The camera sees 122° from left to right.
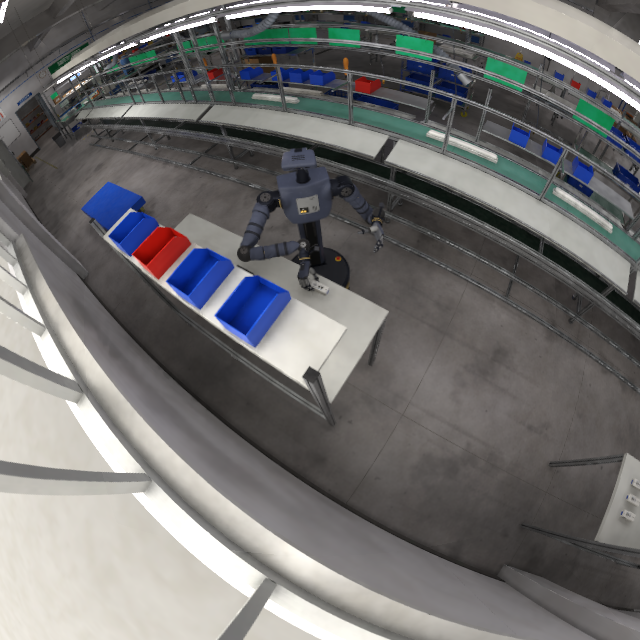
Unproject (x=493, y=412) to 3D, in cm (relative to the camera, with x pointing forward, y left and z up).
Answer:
(205.9, -139.3, -74.2)

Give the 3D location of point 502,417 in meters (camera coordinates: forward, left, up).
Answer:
(2.031, -1.473, -0.787)

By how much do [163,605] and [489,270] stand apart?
442.5 centimetres

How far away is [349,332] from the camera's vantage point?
1.50 metres

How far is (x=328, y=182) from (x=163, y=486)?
5.185 ft

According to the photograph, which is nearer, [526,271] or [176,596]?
[176,596]

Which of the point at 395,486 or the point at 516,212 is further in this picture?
the point at 395,486

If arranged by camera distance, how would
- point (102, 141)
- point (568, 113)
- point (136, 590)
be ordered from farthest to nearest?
point (102, 141) > point (568, 113) > point (136, 590)

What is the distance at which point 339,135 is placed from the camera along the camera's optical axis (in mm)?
2146

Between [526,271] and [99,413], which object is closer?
[99,413]

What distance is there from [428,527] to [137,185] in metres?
5.57

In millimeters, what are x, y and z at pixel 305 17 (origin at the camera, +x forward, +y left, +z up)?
(7727, 586, 12216)

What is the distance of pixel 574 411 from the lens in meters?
1.94

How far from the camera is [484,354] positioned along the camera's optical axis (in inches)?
89.46

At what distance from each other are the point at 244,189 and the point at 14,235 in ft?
8.63

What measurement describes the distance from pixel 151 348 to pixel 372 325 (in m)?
2.17

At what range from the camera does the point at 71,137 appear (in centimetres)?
592.8

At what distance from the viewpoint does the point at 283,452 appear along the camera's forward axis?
2093 mm

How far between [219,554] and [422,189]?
294.8 centimetres

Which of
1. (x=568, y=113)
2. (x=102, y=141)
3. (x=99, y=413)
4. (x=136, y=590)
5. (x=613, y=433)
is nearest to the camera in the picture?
(x=99, y=413)

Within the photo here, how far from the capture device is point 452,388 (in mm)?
2185

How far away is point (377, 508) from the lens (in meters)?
1.85

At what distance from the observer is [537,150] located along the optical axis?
169.5 cm
